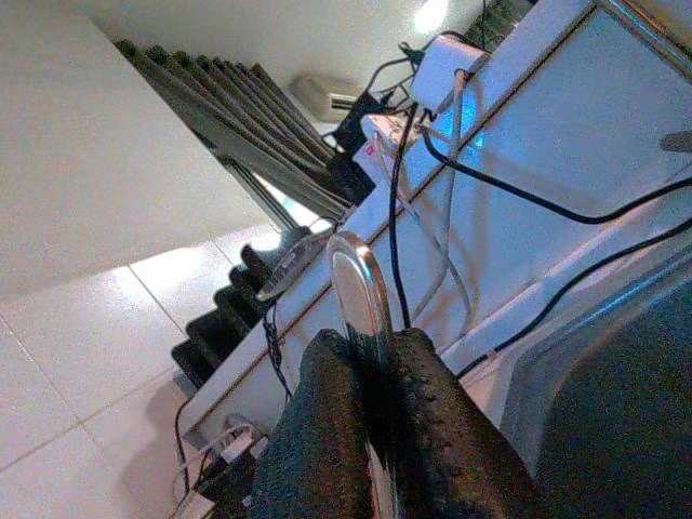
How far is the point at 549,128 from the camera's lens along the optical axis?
42.3 centimetres

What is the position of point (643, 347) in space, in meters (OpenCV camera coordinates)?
(0.236, 0.073, 0.338)

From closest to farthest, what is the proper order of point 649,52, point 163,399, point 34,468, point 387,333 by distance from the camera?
point 387,333 < point 649,52 < point 34,468 < point 163,399

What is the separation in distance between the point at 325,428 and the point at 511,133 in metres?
0.440

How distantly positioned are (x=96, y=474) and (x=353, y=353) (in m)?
0.833

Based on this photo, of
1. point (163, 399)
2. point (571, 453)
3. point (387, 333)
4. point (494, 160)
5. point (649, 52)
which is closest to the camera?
point (387, 333)

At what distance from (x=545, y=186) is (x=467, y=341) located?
20.1 centimetres

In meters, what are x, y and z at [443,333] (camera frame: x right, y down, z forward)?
(0.123, 0.098, 0.539)

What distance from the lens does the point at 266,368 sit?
0.701 m

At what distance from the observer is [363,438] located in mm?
66

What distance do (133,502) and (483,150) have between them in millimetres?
782

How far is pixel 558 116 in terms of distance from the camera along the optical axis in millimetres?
417

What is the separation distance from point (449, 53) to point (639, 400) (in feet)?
1.126

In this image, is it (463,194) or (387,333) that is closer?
(387,333)

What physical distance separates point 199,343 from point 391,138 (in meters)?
0.567

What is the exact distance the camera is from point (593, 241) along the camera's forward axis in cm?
43.4

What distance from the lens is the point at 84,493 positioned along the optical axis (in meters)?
0.690

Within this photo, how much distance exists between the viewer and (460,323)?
52.8 cm

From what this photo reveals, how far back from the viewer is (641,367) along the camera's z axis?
1.101ft

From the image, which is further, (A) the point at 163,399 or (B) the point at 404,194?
(A) the point at 163,399

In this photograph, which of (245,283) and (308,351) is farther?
(245,283)

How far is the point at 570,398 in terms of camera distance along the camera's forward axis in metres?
0.334

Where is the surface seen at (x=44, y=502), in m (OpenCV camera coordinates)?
(-0.458, 0.376, 0.651)
